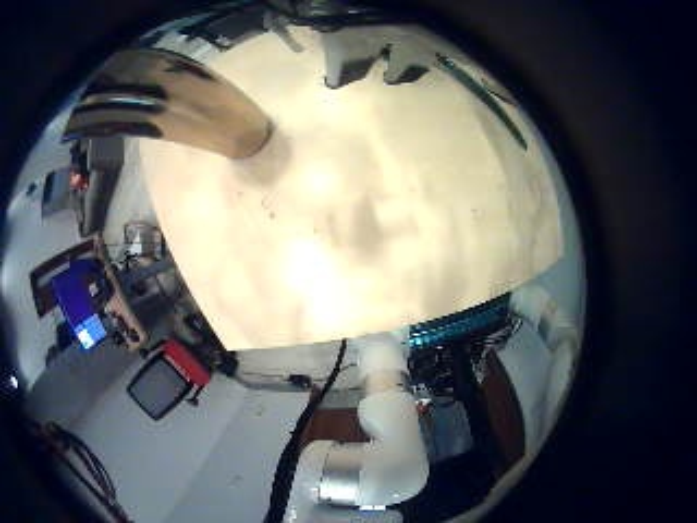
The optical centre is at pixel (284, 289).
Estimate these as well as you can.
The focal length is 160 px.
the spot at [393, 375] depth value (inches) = 8.4
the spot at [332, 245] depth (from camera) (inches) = 9.9
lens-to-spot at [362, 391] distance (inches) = 9.1
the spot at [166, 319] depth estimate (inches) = 63.3
